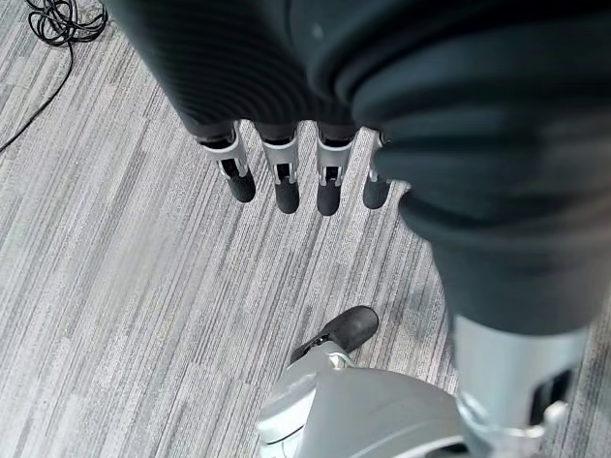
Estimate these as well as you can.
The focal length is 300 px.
[request] What depth does the camera see the spot at (x=278, y=293) at?
Options: 53.7 centimetres | 82.5 centimetres
[reply] 53.7 centimetres
[request] Depth estimate for the spot at (x=169, y=272), please.
Options: 56.6 centimetres | 98.5 centimetres
[reply] 56.6 centimetres
[request] Pick the nearer of the spot at (x=526, y=411) and the spot at (x=34, y=207).
Options: the spot at (x=34, y=207) | the spot at (x=526, y=411)
[reply] the spot at (x=526, y=411)
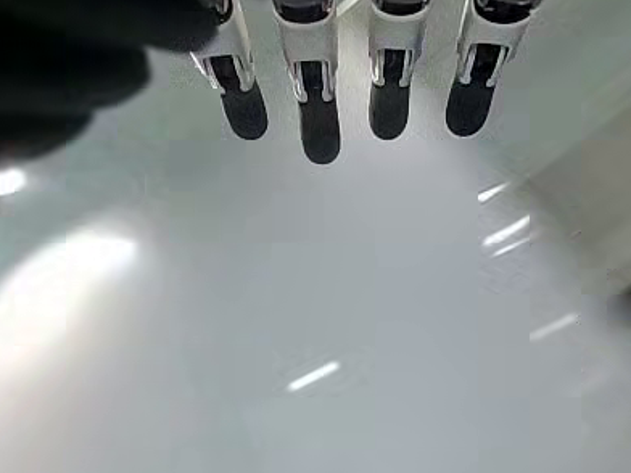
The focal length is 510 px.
[request] What depth does the camera see the spot at (x=332, y=119) at?
Options: 36.3 centimetres | 8.5 centimetres | 17.6 centimetres
[reply] 17.6 centimetres
[request] Depth estimate for the spot at (x=255, y=132), please.
Options: 34.6 centimetres | 17.2 centimetres
[reply] 17.2 centimetres
[request] Pick the nearer of the spot at (x=242, y=102) and the spot at (x=116, y=47).
Options: the spot at (x=116, y=47) | the spot at (x=242, y=102)
[reply] the spot at (x=116, y=47)
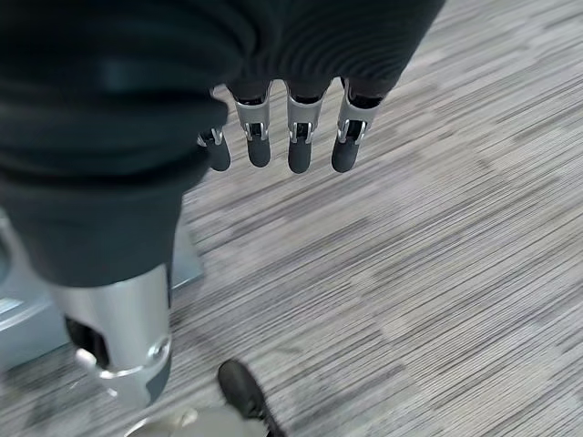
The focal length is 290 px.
[request] What depth does the camera see the spot at (x=37, y=233) at?
Options: 18.5 centimetres | 5.1 centimetres | 9.7 centimetres | 2.7 centimetres
[reply] 9.7 centimetres
[request] Depth estimate for the spot at (x=561, y=230), please.
Options: 57.9 centimetres | 13.0 centimetres | 6.2 centimetres | 27.4 centimetres
[reply] 57.9 centimetres
[request] Pick the nearer of the spot at (x=414, y=104) and the spot at (x=54, y=73).
Options: the spot at (x=414, y=104) | the spot at (x=54, y=73)
[reply] the spot at (x=54, y=73)
